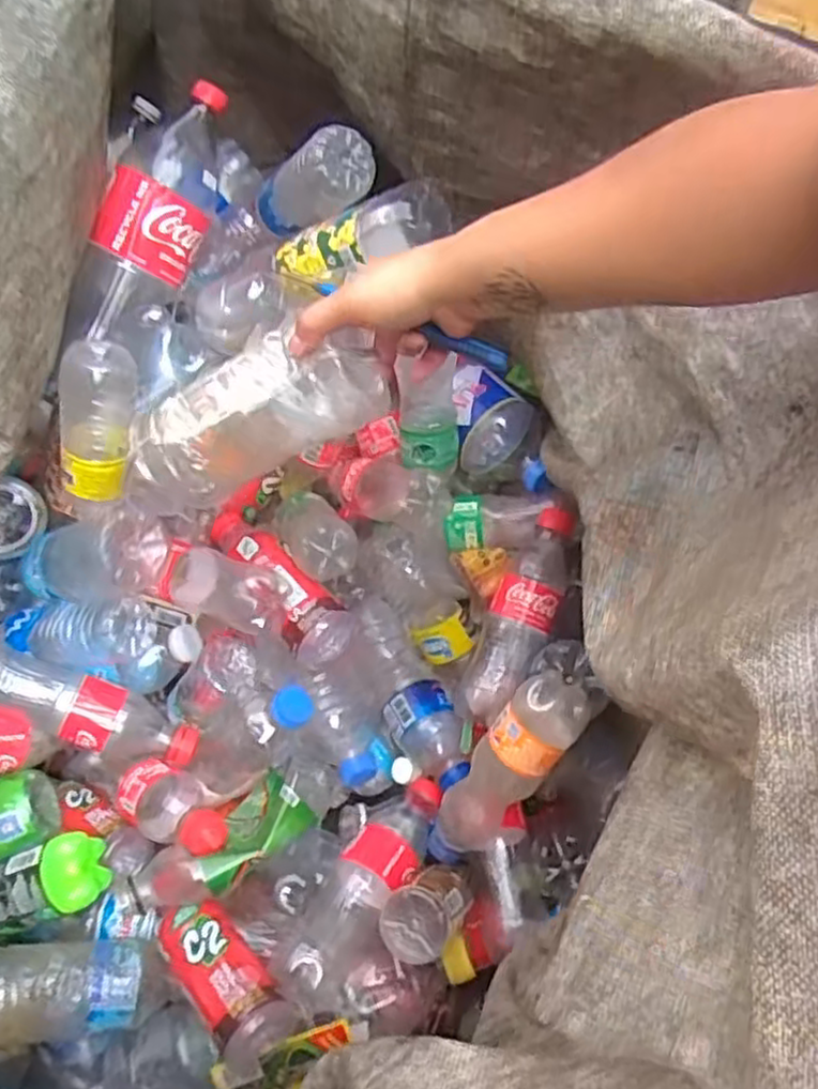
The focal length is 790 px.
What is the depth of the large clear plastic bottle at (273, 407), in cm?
54.0
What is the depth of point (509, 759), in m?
0.569
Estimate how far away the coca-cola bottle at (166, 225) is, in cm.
73.7
